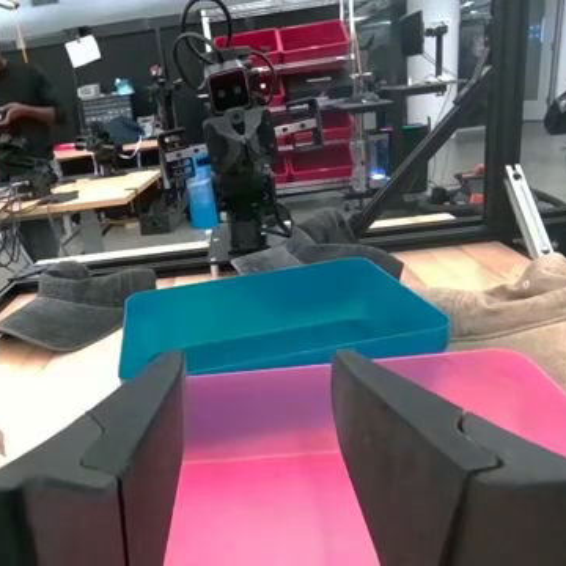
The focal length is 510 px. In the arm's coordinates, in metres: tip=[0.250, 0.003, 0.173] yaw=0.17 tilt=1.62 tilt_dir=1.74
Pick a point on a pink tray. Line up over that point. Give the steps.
Pink tray: at (264, 511)
Going straight down, the gripper lands: below the image
Error right in the image ≈ 0.000 m
Error up in the image ≈ 0.170 m
Image right, in the arm's axes = (cos(yaw), sin(yaw)) = (cos(0.17), sin(0.17)) = (0.986, 0.169)
Image up, in the arm's axes = (-sin(yaw), cos(yaw)) = (-0.169, 0.986)
Move = error right × image right + error up × image up = 0.000 × (0.986, 0.169) + 0.170 × (-0.169, 0.986) = (-0.029, 0.168) m
New position = tip + move = (0.250, 0.003) + (-0.029, 0.168) = (0.221, 0.171) m
Distance to move = √((-0.029)² + 0.168²) = 0.170 m
Lined up before moving (within 0.02 m)? 0.170 ≥ 0.02, so no
